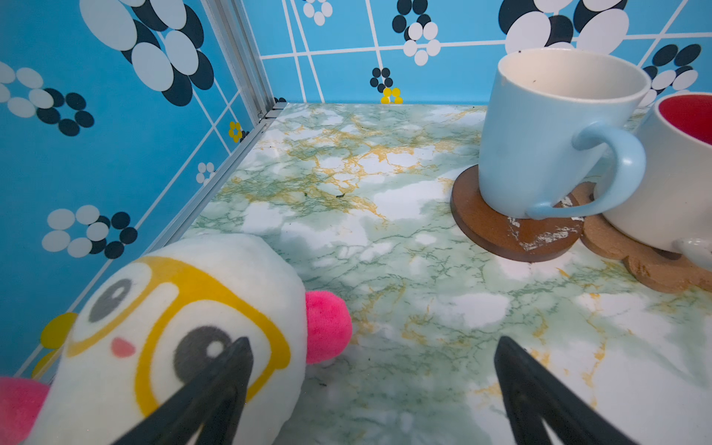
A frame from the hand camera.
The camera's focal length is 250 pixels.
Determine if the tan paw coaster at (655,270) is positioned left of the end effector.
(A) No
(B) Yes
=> (A) No
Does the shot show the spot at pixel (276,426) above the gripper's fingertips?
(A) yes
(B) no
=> (B) no
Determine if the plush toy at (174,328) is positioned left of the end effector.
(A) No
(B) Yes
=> (B) Yes
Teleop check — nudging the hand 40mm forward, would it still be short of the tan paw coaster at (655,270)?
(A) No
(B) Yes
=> (B) Yes
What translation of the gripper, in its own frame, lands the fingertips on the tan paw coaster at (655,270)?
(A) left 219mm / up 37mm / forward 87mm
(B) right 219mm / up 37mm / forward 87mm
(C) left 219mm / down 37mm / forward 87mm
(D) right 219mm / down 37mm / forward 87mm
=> (D) right 219mm / down 37mm / forward 87mm
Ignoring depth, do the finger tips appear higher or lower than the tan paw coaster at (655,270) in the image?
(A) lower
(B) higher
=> (A) lower
